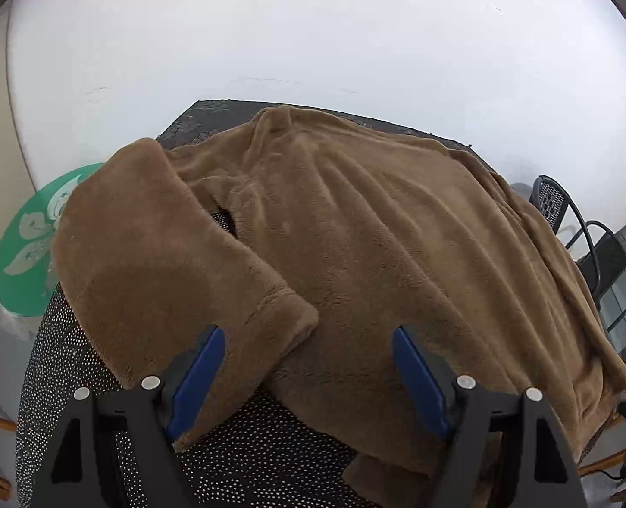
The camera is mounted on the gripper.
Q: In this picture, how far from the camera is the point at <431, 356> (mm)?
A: 85 mm.
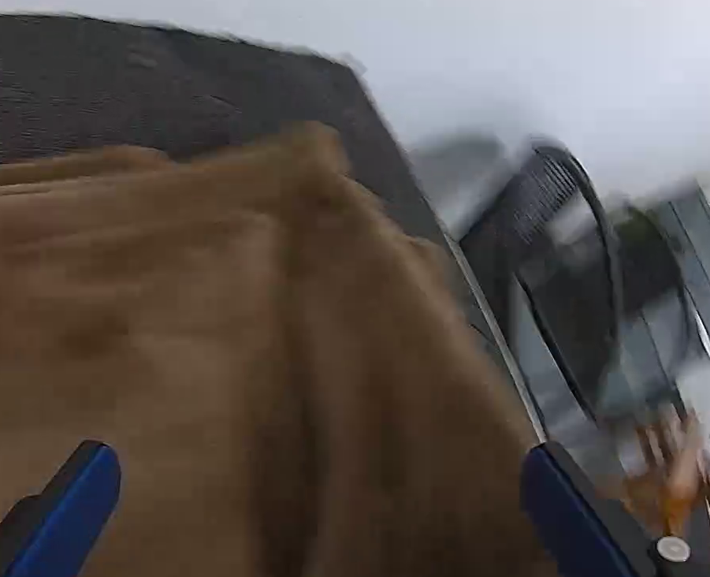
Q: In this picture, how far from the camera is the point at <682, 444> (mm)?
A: 1651 mm.
